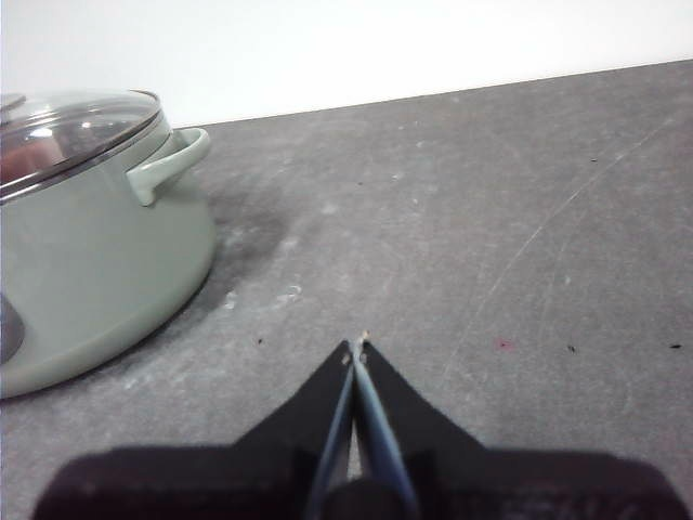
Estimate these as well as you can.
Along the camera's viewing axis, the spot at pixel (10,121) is 15 inches out.
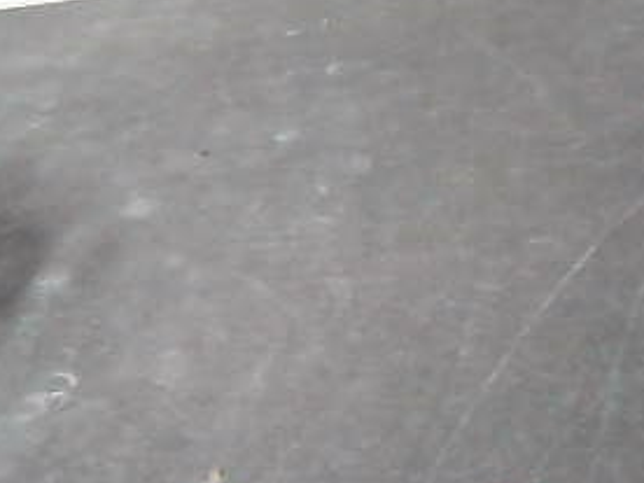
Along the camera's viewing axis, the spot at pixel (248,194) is 19 inches out.
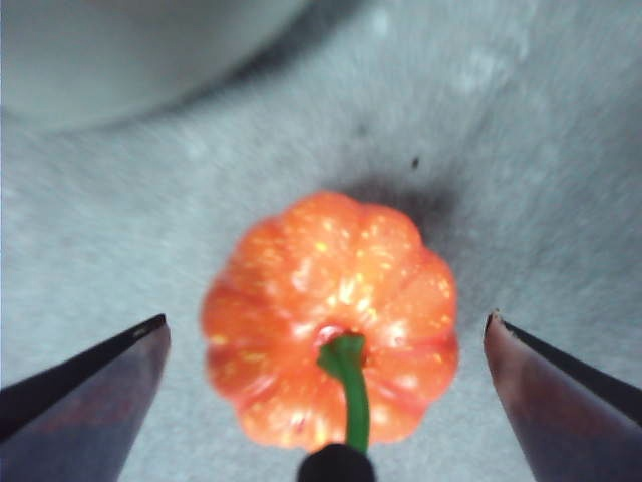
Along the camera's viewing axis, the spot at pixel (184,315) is 7 inches out.
